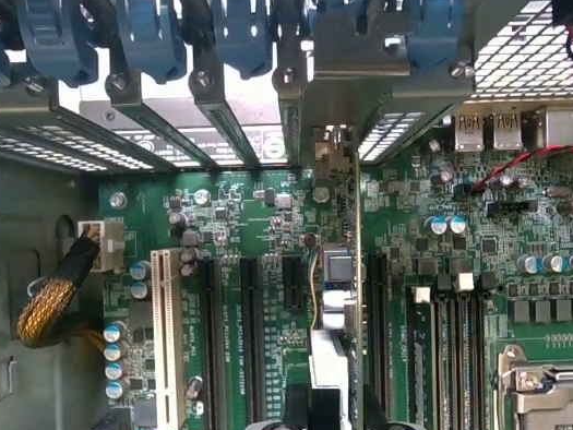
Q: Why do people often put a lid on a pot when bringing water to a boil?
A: The lid traps heat, so the water boils sooner.
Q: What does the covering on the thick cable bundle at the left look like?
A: It has a woven mesh sleeve that looks black and golden orange.
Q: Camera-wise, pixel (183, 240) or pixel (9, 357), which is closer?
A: Pixel (9, 357)
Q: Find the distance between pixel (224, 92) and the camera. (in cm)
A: 10.7 centimeters
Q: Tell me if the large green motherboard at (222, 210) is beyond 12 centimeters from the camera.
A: Yes
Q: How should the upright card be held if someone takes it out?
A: By its edges, with the power off.
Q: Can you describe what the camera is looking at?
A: The camera is looking down into an open computer case with a green circuit board inside. Expansion slots run along the board, and a card stands upright in one of them. Blue plastic clips line the top of the view, and a bundled cable is plugged in at the left.
